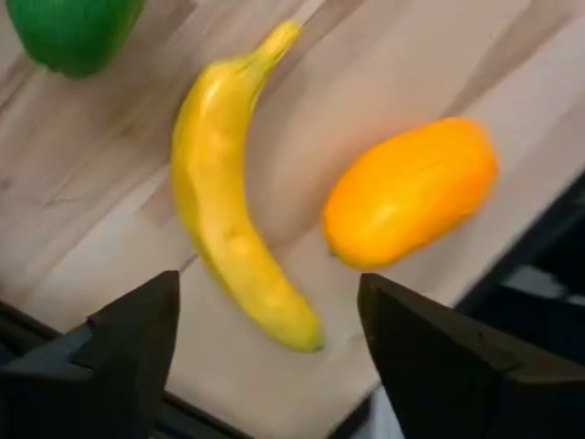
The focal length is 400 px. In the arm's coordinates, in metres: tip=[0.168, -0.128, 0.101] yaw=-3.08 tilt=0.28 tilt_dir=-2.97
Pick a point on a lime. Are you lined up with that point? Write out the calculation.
Lime: pixel (74, 28)
Where the gripper would land: (211, 205)
Offset right in the image ~ -0.052 m
Offset up in the image ~ 0.076 m
Image right, in the arm's axes = (cos(yaw), sin(yaw)) = (cos(-3.08), sin(-3.08)) = (-0.998, -0.062)
Image up, in the arm's axes = (-sin(yaw), cos(yaw)) = (0.062, -0.998)
Move = offset right * image right + offset up * image up = -0.052 * (-0.998, -0.062) + 0.076 * (0.062, -0.998) = (0.057, -0.073) m
Target = tip + move = (0.168, -0.128) + (0.057, -0.073) = (0.225, -0.201) m
Length of the move = sqrt(0.057**2 + (-0.073)**2) = 0.093 m
Lined up (within 0.02 m)? 0.093 >= 0.02, so no
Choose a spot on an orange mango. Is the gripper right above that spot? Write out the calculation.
Orange mango: pixel (410, 189)
Where the gripper would land: (211, 205)
Offset right in the image ~ 0.098 m
Offset up in the image ~ 0.005 m
Image right, in the arm's axes = (cos(yaw), sin(yaw)) = (cos(-3.08), sin(-3.08)) = (-0.998, -0.062)
Image up, in the arm's axes = (-sin(yaw), cos(yaw)) = (0.062, -0.998)
Move = offset right * image right + offset up * image up = 0.098 * (-0.998, -0.062) + 0.005 * (0.062, -0.998) = (-0.097, -0.011) m
Target = tip + move = (0.168, -0.128) + (-0.097, -0.011) = (0.071, -0.139) m
Length of the move = sqrt((-0.097)**2 + (-0.011)**2) = 0.098 m
Lined up (within 0.02 m)? 0.098 >= 0.02, so no
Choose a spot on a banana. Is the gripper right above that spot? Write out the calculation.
Banana: pixel (233, 209)
Where the gripper would land: (211, 205)
Offset right in the image ~ 0.012 m
Offset up in the image ~ -0.004 m
Image right, in the arm's axes = (cos(yaw), sin(yaw)) = (cos(-3.08), sin(-3.08)) = (-0.998, -0.062)
Image up, in the arm's axes = (-sin(yaw), cos(yaw)) = (0.062, -0.998)
Move = offset right * image right + offset up * image up = 0.012 * (-0.998, -0.062) + (-0.004) * (0.062, -0.998) = (-0.012, 0.003) m
Target = tip + move = (0.168, -0.128) + (-0.012, 0.003) = (0.156, -0.125) m
Length of the move = sqrt((-0.012)**2 + 0.003**2) = 0.012 m
Lined up (within 0.02 m)? 0.012 < 0.02, so yes
